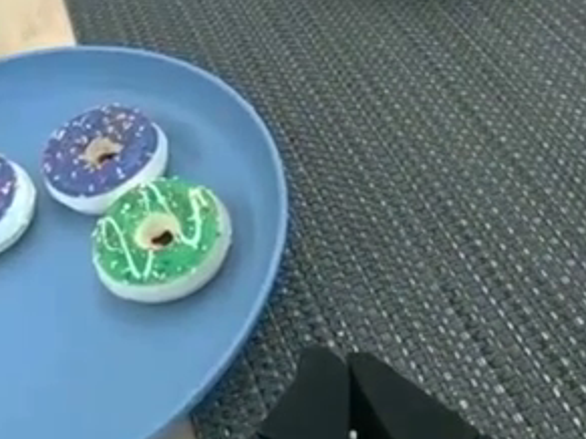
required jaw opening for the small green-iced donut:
5 centimeters
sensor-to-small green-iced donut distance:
23 centimeters
